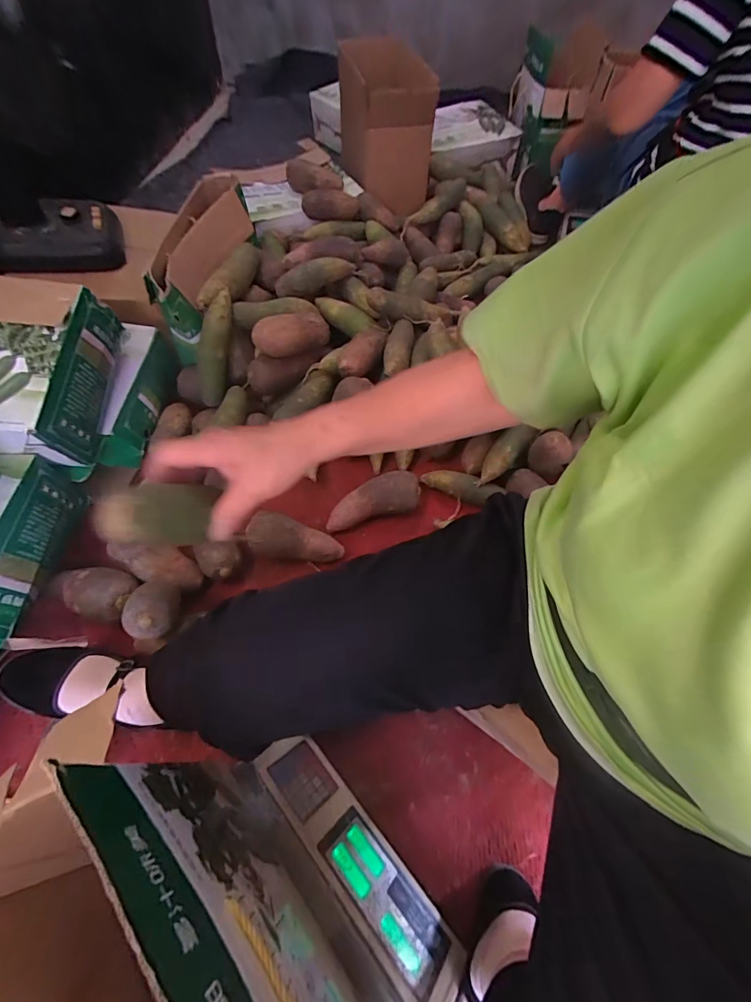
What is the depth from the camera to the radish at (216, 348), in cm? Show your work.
Edge pixels: (221, 289), (210, 407)
True size across the view ≈ 23.3 cm
Size in the image = √((221 - 210)² + (407 - 289)²) = 119 px
Focal length ≈ 430 px
Depth = focal length · true size / size in the image = 430 · 23.3 / 119 = 84.2 cm
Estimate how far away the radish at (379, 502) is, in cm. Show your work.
Edge pixels: (329, 515), (421, 489)
True size across the view ≈ 17.7 cm
Size in the image = √((421 - 329)² + (515 - 489)²) = 96 px
Depth = focal length · true size / size in the image = 430 · 17.7 / 96 = 79.3 cm
